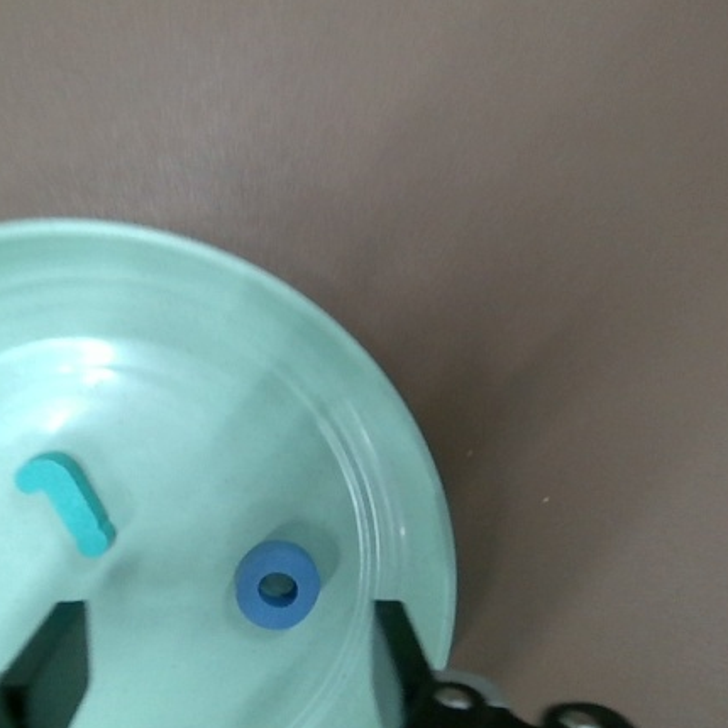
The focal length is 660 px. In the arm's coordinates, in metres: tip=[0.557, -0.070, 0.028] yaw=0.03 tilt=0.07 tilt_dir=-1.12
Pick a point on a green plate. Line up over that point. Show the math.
Green plate: pixel (226, 419)
Going straight down, the gripper lands at: (232, 582)
Gap right in the image ≈ -0.001 m
Gap up in the image ≈ 0.047 m
Image right, in the arm's axes = (cos(yaw), sin(yaw)) = (cos(0.03), sin(0.03)) = (1.000, 0.030)
Image up, in the arm's axes = (-sin(yaw), cos(yaw)) = (-0.030, 1.000)
Move = gap right × image right + gap up × image up = -0.001 × (1.000, 0.030) + 0.047 × (-0.030, 1.000) = (-0.002, 0.047) m
Target = tip + move = (0.557, -0.070) + (-0.002, 0.047) = (0.555, -0.023) m
Distance to move = √((-0.002)² + 0.047²) = 0.047 m
Already lined up (within 0.02 m)? 0.047 ≥ 0.02, so no
